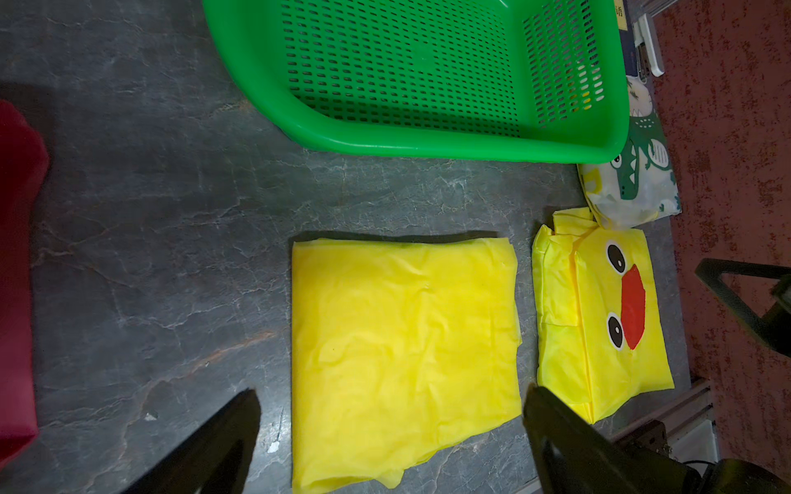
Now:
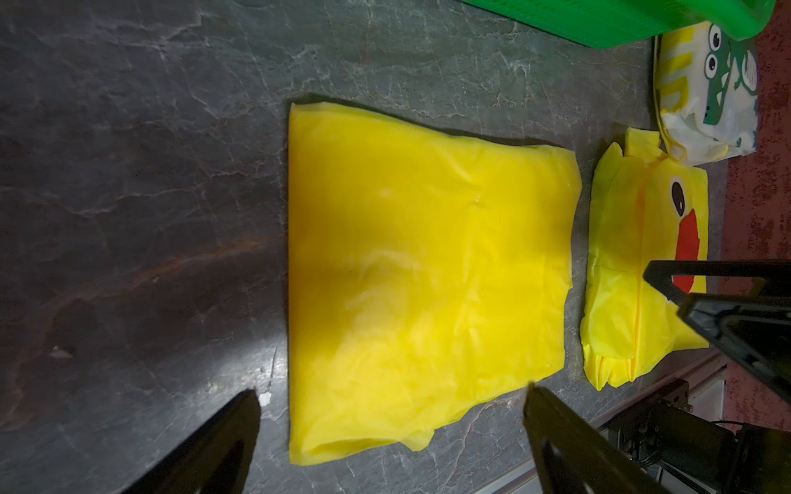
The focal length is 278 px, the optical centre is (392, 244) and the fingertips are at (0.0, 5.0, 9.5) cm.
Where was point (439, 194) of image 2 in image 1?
[396, 287]
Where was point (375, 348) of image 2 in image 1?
[353, 404]
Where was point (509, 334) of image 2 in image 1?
[464, 387]
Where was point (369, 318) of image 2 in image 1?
[348, 382]
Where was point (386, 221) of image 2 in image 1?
[357, 311]
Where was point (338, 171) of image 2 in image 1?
[323, 281]
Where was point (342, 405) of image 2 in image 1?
[330, 449]
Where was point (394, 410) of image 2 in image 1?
[370, 453]
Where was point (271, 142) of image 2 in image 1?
[280, 266]
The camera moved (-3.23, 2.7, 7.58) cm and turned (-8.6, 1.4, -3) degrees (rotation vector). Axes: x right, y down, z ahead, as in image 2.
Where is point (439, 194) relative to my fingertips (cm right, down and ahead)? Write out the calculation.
In image 1: (396, 287)
Lens distortion: small
Without the rotation = (396, 287) rotated by (8.6, -1.4, 3) degrees = (388, 245)
Shift in x = 388 - 439 = -51 px
Pixels from centre = 388 - 392 = -4 px
Depth = (focal length * move right - pixels from centre * move ahead) / shift = (278 * (-3.23) - (-4) * 7.58) / (-51) = (-897.94 - (-30.32)) / (-51) = -867.62 / (-51) = 17.0 cm
Right of the camera ~ 2.9 cm
Down from the camera ~ -2.9 cm
Offset = (right, down, depth) - fingertips = (2.9, -2.9, 17.0) - (0.0, 5.0, 9.5) = (2.9, -7.9, 7.5) cm
If I closed now, would that point be between the fingertips? no
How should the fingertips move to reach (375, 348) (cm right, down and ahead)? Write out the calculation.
In image 1: (353, 404)
Lens distortion: small
Without the rotation = (353, 404) rotated by (8.6, -1.4, 3) degrees = (342, 351)
Shift in x = 342 - 375 = -33 px
Pixels from centre = 342 - 392 = -50 px
Depth = (focal length * move right - pixels from centre * move ahead) / shift = (278 * (-3.23) - (-50) * 7.58) / (-33) = (-897.94 - (-379)) / (-33) = -518.94 / (-33) = 15.7 cm
Right of the camera ~ -1.0 cm
Down from the camera ~ 5.5 cm
Offset = (right, down, depth) - fingertips = (-1.0, 5.5, 15.7) - (0.0, 5.0, 9.5) = (-1.0, 0.5, 6.2) cm
If I closed now, would that point be between the fingertips? no
